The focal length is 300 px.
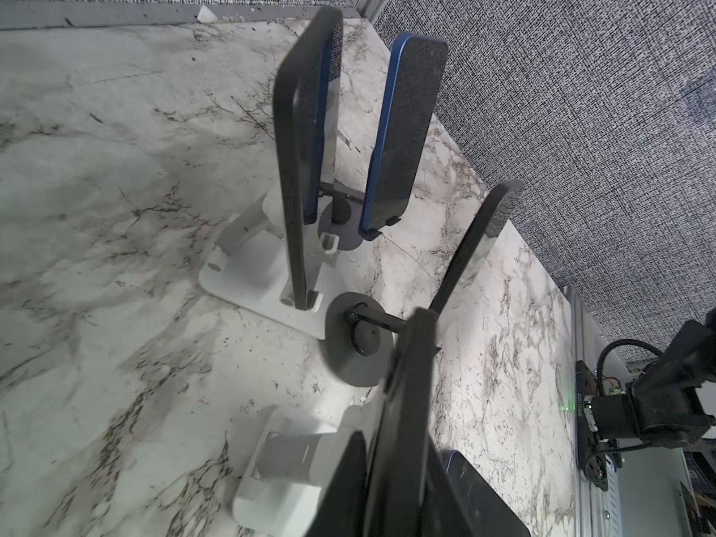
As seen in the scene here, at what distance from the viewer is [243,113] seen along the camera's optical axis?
12.26 inches

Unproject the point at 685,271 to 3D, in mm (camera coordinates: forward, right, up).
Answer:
(556, 680, -6)

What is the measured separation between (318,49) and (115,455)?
0.21 meters

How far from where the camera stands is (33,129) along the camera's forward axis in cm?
21.1

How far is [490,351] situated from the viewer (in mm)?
398

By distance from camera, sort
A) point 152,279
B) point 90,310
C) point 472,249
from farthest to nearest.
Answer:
point 152,279
point 90,310
point 472,249

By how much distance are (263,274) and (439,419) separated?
220 millimetres

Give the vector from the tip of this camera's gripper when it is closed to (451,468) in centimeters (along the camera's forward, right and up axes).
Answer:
(18.2, 8.1, -12.5)

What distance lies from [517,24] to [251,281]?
1.982 ft

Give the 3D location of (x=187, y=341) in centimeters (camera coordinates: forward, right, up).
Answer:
(21.0, -11.1, -4.6)

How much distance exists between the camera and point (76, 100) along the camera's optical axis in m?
0.23

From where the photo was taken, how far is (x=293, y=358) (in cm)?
24.4

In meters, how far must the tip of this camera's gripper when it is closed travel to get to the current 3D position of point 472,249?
0.11

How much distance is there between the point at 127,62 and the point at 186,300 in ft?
0.63

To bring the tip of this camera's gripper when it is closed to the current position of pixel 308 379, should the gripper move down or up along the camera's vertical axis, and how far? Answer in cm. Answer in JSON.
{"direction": "down", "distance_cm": 3.1}

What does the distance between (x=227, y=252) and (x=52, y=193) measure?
101mm

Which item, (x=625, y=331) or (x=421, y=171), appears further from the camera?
(x=625, y=331)

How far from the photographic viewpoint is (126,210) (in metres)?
0.22

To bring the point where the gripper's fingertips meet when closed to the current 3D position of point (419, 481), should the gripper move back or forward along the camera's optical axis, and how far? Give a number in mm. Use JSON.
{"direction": "back", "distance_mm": 32}

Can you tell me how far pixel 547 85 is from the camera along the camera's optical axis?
20.66 inches

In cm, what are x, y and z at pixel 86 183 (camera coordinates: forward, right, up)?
(21.5, -17.4, 5.1)

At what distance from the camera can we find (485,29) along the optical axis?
0.53 meters

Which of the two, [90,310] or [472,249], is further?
[90,310]

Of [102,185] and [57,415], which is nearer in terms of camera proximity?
[57,415]

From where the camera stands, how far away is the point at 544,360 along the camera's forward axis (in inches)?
18.66

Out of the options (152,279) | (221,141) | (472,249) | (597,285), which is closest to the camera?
(472,249)

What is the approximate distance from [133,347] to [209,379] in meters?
0.05
